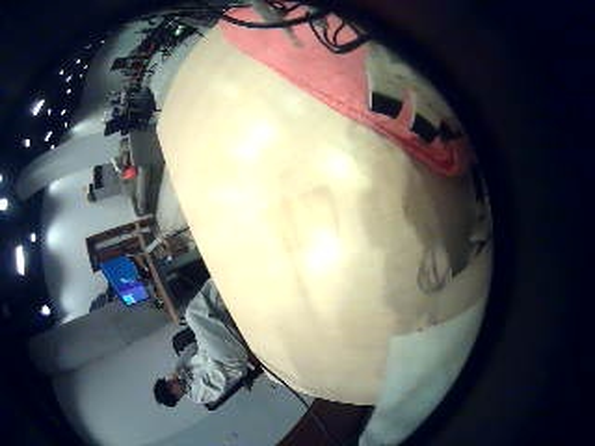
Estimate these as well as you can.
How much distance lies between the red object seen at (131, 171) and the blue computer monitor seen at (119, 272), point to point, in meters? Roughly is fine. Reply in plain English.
2.22 m or so.
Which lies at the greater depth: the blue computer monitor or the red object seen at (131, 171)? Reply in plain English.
The more distant is the red object.
